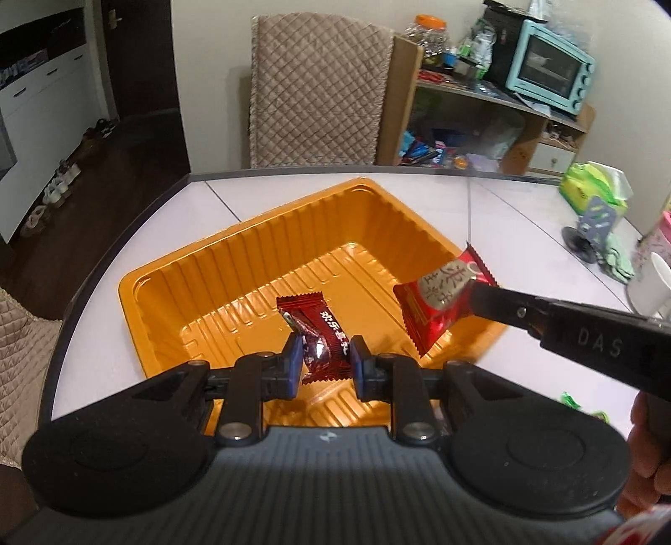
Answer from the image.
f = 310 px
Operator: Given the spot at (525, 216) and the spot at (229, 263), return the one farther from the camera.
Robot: The spot at (525, 216)
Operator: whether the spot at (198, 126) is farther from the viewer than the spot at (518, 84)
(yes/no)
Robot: Yes
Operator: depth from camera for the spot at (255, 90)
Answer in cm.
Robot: About 83.7 cm
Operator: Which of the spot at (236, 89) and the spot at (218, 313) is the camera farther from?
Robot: The spot at (236, 89)
